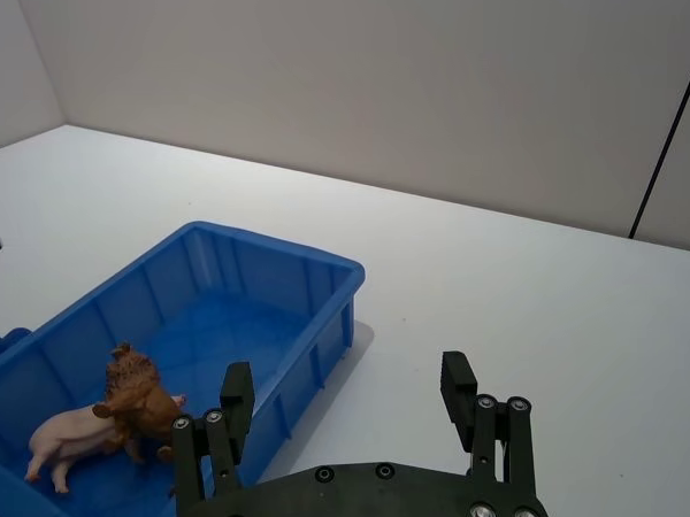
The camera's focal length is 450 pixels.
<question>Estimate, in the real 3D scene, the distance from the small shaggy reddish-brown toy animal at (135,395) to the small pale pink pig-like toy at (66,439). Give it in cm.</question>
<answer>5.2 centimetres</answer>
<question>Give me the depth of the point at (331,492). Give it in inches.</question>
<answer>4.2 inches</answer>
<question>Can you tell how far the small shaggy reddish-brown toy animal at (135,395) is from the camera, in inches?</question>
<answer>10.9 inches</answer>
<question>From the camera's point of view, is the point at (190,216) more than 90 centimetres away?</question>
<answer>Nope</answer>
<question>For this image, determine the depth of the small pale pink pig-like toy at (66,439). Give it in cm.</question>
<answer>27.6 centimetres</answer>
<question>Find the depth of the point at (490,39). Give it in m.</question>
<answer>0.441 metres</answer>
